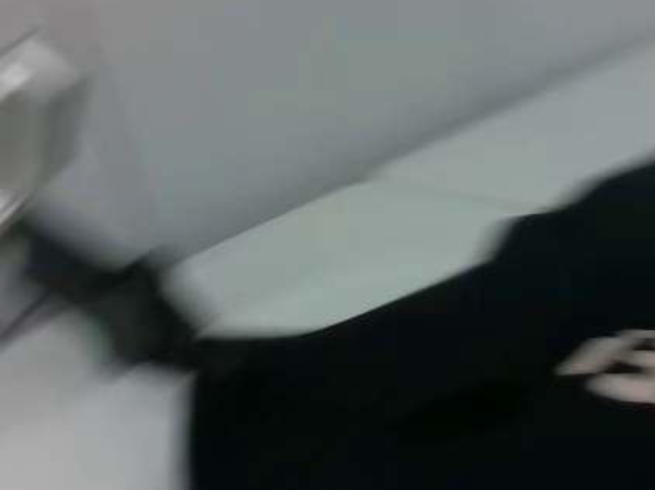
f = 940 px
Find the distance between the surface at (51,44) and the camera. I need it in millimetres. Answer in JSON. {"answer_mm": 771}
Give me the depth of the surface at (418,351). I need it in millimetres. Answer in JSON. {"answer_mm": 520}
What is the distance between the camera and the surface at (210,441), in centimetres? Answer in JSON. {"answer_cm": 51.5}
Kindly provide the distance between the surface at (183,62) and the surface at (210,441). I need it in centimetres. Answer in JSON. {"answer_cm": 41.7}
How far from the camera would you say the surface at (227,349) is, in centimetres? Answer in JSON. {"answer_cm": 60.4}
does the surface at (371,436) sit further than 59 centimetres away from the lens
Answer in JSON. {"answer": false}
